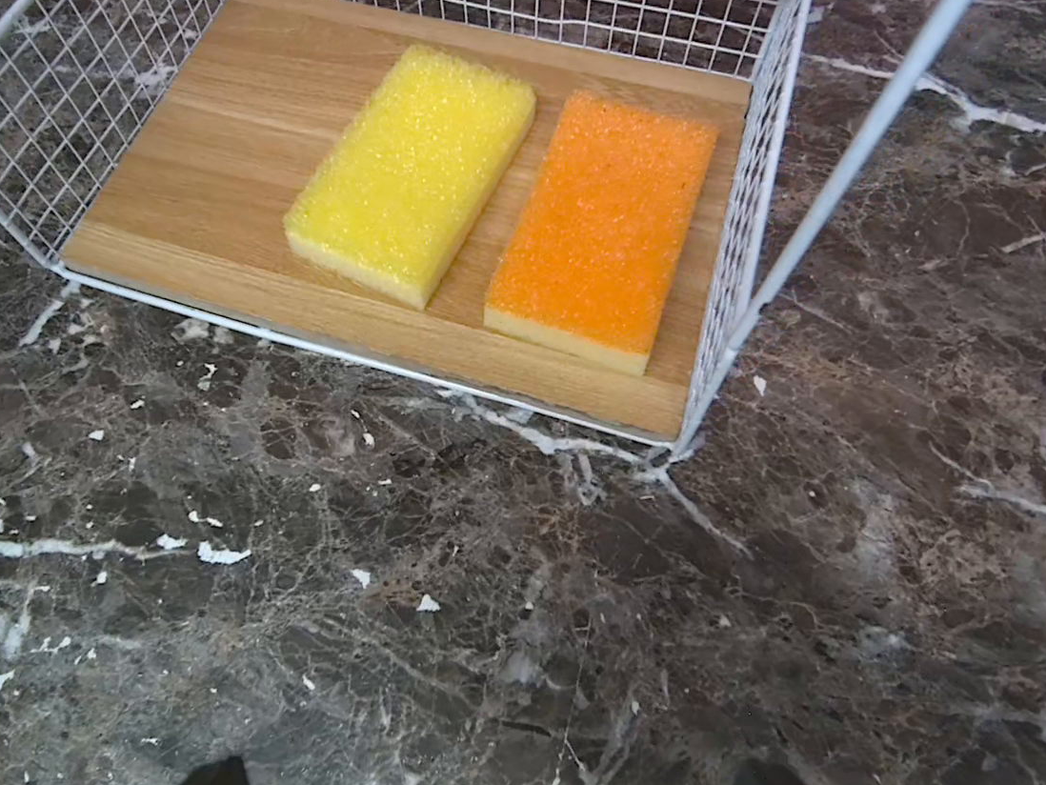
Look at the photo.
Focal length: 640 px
> Tell me if the yellow sponge would slide into a 10cm opening without touching the sides.
Yes
